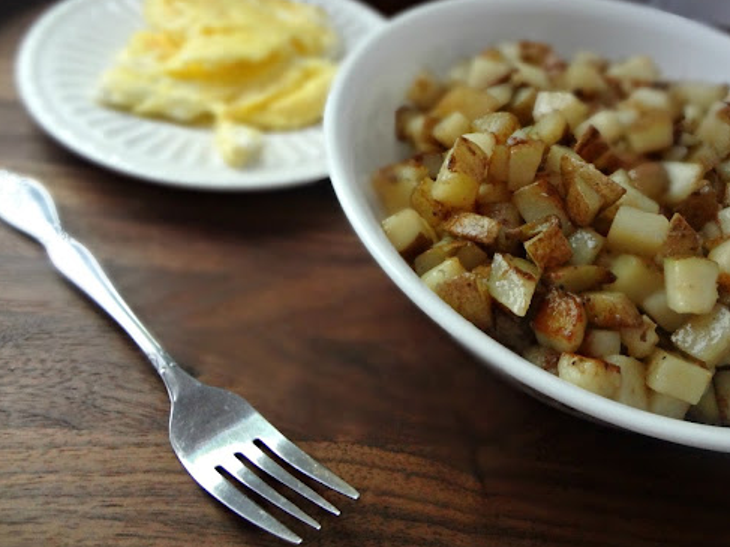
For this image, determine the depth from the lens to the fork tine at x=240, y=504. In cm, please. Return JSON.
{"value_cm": 32.3}
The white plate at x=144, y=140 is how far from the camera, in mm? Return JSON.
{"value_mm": 463}
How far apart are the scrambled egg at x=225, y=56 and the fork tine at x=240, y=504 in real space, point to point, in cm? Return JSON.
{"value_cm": 24.7}
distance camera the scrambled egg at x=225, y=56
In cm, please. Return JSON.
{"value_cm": 49.8}
